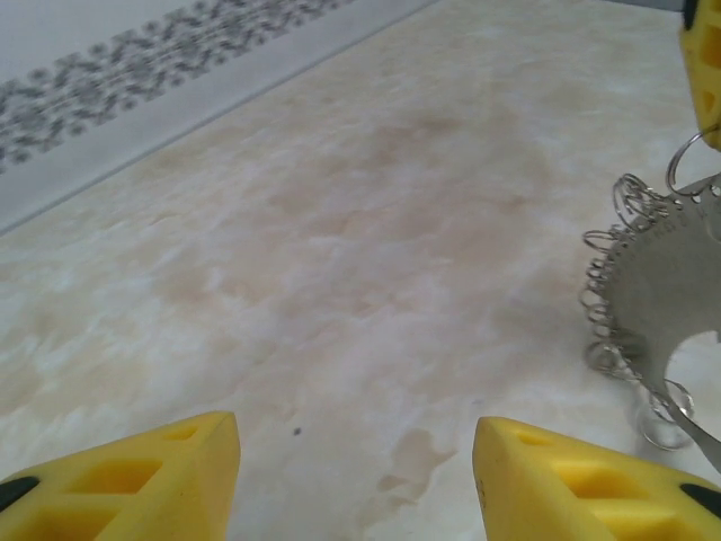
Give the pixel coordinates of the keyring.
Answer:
(642, 304)

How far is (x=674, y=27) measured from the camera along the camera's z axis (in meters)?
0.49

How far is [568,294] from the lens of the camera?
288 mm

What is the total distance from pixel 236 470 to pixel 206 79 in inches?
21.00

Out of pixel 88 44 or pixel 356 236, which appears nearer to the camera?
pixel 356 236

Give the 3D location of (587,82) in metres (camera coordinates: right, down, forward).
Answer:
(0.238, -0.194, 0.445)

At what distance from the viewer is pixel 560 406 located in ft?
0.79

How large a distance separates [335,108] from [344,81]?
6.2 cm

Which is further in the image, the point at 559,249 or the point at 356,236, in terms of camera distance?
the point at 356,236

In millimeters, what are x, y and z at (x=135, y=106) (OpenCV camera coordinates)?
(-242, -187, 490)

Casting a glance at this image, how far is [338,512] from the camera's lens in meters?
0.23

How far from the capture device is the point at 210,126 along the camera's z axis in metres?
0.51

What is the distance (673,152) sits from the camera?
359 millimetres

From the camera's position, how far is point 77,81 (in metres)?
0.44

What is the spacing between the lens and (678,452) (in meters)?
0.22

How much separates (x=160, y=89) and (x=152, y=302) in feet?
0.94

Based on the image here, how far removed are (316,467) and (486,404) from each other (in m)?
0.10

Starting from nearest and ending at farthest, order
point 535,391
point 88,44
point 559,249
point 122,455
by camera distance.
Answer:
point 122,455, point 535,391, point 559,249, point 88,44
